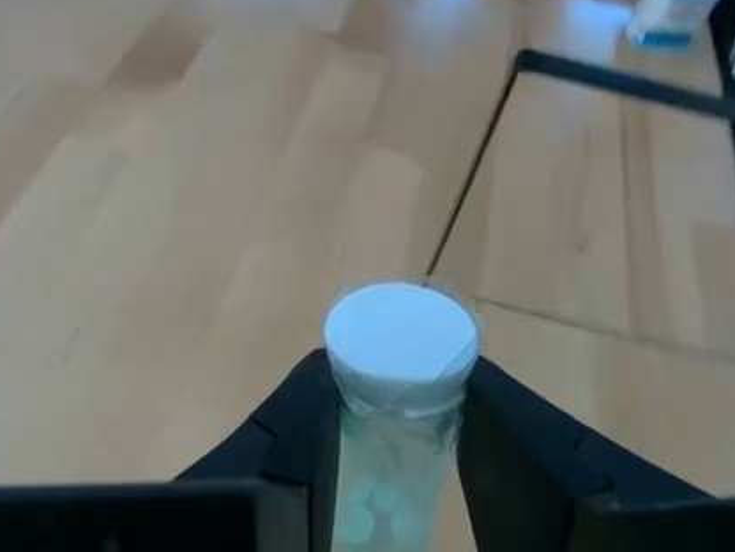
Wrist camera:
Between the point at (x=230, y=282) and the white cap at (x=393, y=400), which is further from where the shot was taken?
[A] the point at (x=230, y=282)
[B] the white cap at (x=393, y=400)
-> A
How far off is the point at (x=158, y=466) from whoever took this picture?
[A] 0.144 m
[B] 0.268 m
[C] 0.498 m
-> B
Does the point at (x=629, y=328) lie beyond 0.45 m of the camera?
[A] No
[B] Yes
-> A
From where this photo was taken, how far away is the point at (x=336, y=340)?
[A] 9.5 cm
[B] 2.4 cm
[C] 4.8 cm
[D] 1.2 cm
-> A
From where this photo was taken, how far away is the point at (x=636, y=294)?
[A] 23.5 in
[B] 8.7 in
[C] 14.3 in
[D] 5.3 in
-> C
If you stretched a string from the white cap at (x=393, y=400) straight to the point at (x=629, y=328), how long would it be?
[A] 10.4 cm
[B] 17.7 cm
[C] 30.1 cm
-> C
